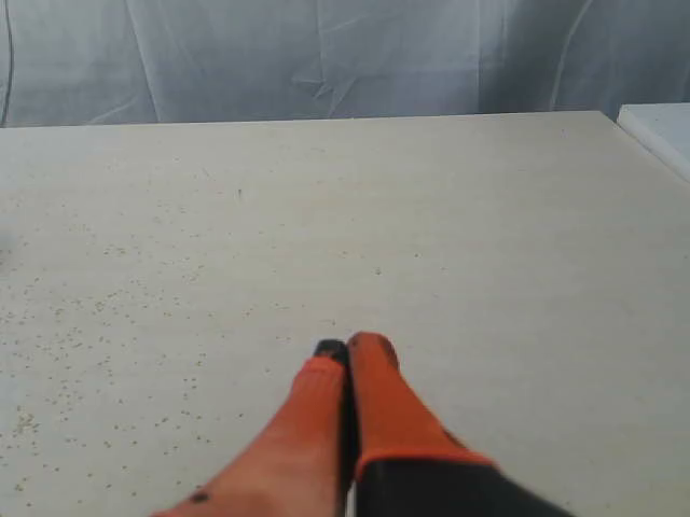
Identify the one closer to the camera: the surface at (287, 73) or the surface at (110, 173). The surface at (110, 173)
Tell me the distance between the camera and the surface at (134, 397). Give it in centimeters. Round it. 32 centimetres
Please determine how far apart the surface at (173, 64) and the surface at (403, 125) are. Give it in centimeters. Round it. 34 centimetres
